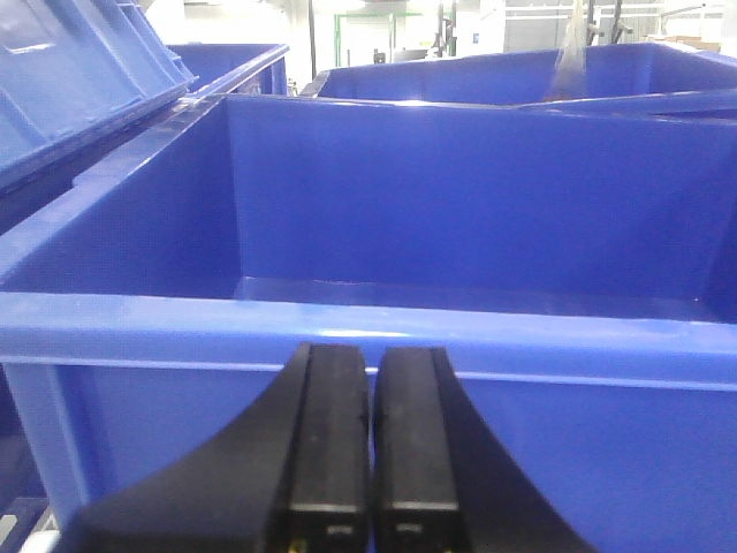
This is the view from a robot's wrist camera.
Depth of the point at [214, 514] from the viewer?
Its depth is about 6.2 centimeters.
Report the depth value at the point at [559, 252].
The camera is 52.9 centimeters from the point at [559, 252].
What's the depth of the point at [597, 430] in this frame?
That's 18.1 centimeters.
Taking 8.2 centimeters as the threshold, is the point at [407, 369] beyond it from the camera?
yes
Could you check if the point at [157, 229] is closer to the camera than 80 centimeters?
yes
